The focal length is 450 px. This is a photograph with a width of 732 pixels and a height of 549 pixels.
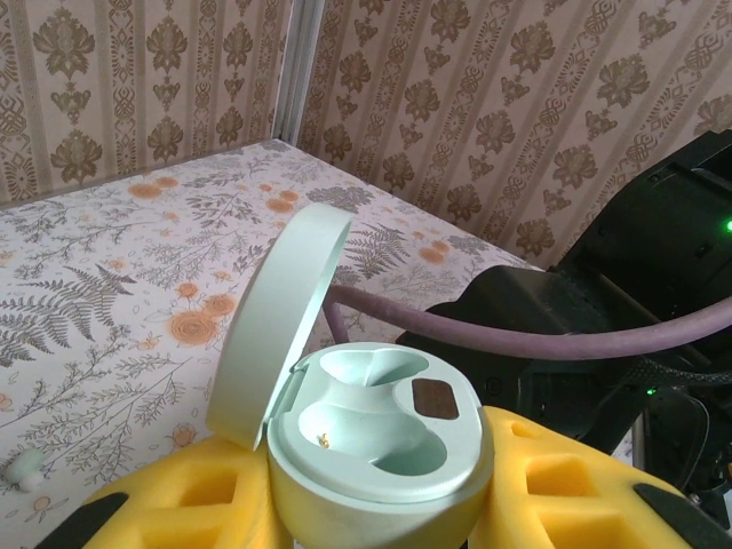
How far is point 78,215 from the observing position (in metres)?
0.517

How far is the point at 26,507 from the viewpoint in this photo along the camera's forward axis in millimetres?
275

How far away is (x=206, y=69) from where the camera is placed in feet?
2.275

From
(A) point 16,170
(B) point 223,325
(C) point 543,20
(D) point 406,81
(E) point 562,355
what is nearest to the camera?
(E) point 562,355

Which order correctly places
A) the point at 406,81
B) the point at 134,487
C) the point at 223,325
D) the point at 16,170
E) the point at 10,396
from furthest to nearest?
the point at 406,81, the point at 16,170, the point at 223,325, the point at 10,396, the point at 134,487

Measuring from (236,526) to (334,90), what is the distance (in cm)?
88.9

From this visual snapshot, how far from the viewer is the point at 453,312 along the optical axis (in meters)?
0.160

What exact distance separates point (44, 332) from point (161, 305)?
9.8 centimetres

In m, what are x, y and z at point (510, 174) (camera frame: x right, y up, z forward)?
(0.241, 0.173, 0.763)

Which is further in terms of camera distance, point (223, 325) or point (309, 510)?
point (223, 325)

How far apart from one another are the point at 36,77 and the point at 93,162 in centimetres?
12.7

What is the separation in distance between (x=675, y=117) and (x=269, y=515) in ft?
2.507

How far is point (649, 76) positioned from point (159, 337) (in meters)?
0.711

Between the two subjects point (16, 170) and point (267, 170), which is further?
point (267, 170)

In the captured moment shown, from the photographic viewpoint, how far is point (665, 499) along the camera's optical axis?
0.059 m

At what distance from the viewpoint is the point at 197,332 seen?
42.7 centimetres

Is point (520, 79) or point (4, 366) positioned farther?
point (520, 79)

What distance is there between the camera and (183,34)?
0.628 metres

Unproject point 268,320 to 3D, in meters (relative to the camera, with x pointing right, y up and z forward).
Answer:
(-0.015, -0.007, 0.065)

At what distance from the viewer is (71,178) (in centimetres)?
58.2

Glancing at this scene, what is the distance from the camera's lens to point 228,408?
68 millimetres

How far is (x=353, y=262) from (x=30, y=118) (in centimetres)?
41.3

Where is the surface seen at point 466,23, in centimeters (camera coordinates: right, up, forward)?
(15.3, 40.0, 70.2)
